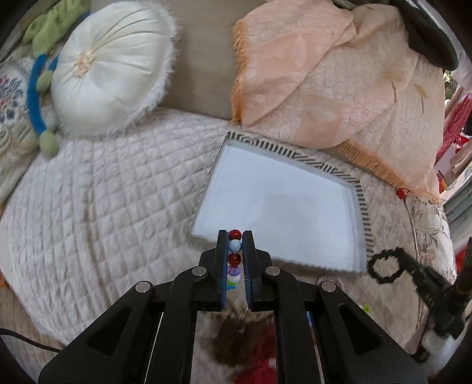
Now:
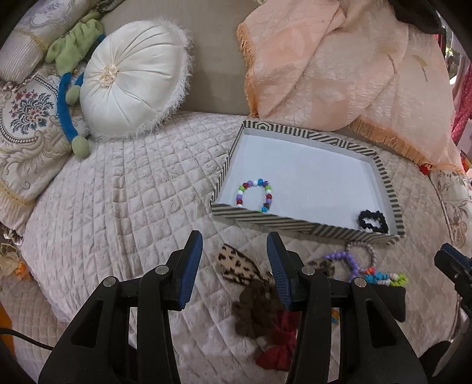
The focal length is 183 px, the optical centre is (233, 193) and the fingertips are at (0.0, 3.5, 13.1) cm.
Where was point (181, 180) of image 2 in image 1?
[154, 200]
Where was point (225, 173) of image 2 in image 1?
[204, 196]
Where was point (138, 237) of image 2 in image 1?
[112, 264]
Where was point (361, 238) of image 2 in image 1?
[332, 272]
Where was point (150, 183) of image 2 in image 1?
[121, 200]
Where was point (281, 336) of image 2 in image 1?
[256, 365]
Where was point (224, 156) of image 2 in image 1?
[201, 173]
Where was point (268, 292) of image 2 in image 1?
[244, 328]
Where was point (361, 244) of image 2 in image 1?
[332, 278]
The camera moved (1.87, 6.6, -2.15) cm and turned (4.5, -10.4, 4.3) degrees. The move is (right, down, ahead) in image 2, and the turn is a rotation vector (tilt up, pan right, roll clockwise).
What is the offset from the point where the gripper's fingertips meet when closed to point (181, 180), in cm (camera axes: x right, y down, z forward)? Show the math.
Same point in image 1: (154, 200)
Lens distortion: small
Corrected for the turn = (154, 200) rotated by (-4.5, 10.4, -4.3) degrees = (192, 218)
Disparity in y = 218 − 180 = 38 px
Pixels from centre = 218 − 193 = 25 px
Depth = (focal length × move down − pixels from centre × move ahead) / disparity = (183 × 6.6 − 25 × (-2.15)) / 38 = (1207.8 − (-53.75)) / 38 = 1261.55 / 38 = 33.2 cm
Right of the camera ≈ -9.7 cm
Down from the camera ≈ -2.4 cm
Offset = (right, down, depth) − fingertips = (-9.7, -2.4, 33.2) − (0.0, 3.5, 13.1) = (-9.7, -5.9, 20.1) cm
Between the fingers? no
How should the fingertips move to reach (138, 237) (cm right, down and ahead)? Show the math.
Same point in image 1: (112, 264)
Lens distortion: too large to triangulate
Depth by eye ≈ 24.7 cm
Right of the camera ≈ -14.6 cm
Down from the camera ≈ 6.6 cm
Offset = (right, down, depth) − fingertips = (-14.6, 6.6, 24.7) − (0.0, 3.5, 13.1) = (-14.6, 3.1, 11.6) cm
Between the fingers? no
